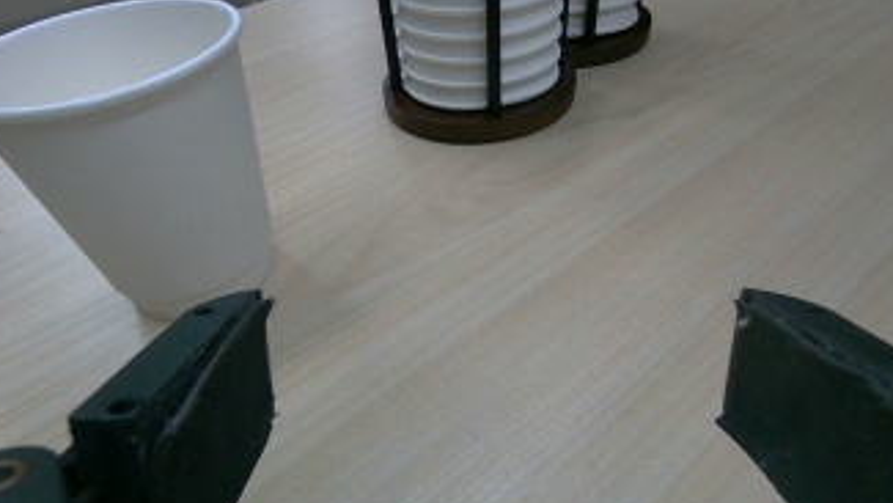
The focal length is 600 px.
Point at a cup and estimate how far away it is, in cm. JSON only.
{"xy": [125, 50], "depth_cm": 21.9}
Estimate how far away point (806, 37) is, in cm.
36.9
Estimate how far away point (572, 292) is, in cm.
21.9
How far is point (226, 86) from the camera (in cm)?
18.1
